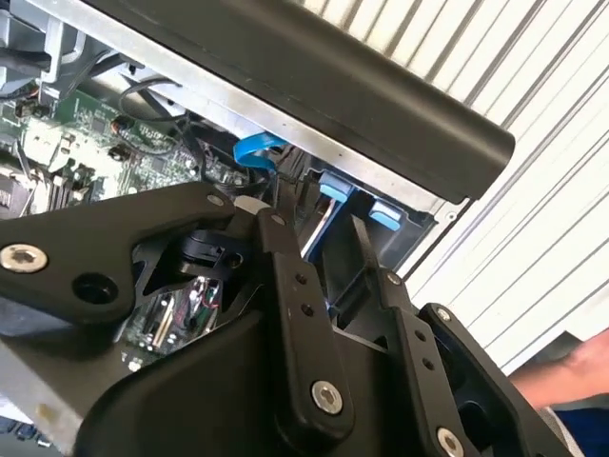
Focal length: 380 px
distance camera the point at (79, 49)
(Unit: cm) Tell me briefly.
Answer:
The distance from the camera to the point at (79, 49) is 18.6 cm.
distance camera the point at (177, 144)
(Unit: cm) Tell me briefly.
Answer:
The distance from the camera to the point at (177, 144) is 33.2 cm.
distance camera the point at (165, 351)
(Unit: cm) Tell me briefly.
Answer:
The distance from the camera to the point at (165, 351) is 45.5 cm.
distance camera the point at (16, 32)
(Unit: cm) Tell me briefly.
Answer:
The distance from the camera to the point at (16, 32) is 22.4 cm.
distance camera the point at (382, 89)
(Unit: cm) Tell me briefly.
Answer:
The distance from the camera to the point at (382, 89) is 15.5 cm.
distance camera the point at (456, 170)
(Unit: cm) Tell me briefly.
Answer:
The distance from the camera to the point at (456, 170) is 16.6 cm.
